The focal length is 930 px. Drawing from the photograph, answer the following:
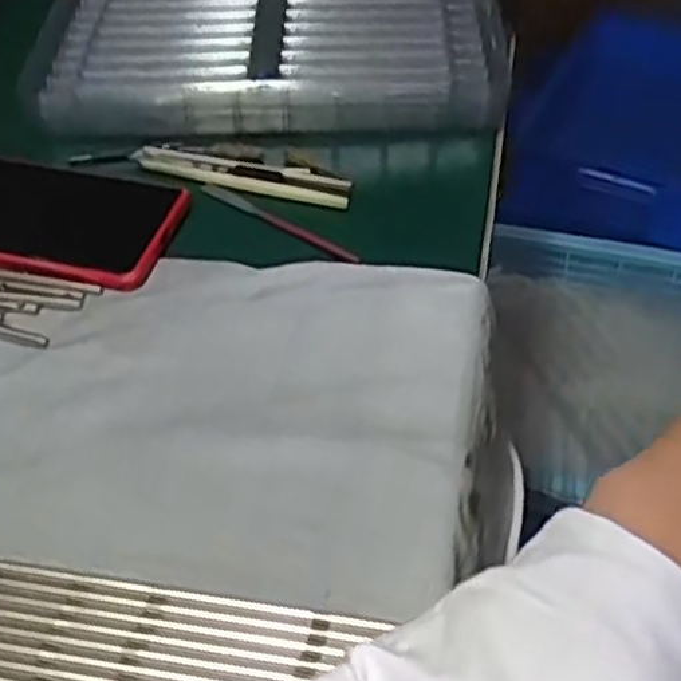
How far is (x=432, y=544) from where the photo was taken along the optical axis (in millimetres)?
356

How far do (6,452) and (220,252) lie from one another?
0.186m

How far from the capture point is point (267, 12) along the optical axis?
57.7cm

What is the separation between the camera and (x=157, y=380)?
41.0cm

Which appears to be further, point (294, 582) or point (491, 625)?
point (294, 582)

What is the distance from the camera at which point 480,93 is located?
54.1 cm

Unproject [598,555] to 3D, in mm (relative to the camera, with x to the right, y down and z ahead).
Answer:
(77, 65, 282)

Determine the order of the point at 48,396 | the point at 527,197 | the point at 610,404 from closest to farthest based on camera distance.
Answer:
1. the point at 48,396
2. the point at 610,404
3. the point at 527,197

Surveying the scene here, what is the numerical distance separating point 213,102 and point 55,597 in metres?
0.299

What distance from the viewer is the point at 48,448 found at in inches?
15.24

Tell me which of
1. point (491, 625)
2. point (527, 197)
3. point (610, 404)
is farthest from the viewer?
point (527, 197)

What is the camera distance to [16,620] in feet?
1.089

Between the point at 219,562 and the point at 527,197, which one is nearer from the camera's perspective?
the point at 219,562

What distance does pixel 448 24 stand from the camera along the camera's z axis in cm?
57.6

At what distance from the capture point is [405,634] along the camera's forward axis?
289 millimetres

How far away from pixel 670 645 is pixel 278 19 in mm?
441

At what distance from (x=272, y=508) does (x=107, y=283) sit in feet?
0.507

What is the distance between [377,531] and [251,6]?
1.212 ft

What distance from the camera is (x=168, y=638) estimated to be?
32.7 cm

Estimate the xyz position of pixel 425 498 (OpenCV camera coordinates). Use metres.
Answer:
(0.034, 0.062, 0.370)

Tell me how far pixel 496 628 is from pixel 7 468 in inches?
8.35

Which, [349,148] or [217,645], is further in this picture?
[349,148]

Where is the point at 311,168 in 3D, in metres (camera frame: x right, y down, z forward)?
(-0.016, -0.096, 0.520)
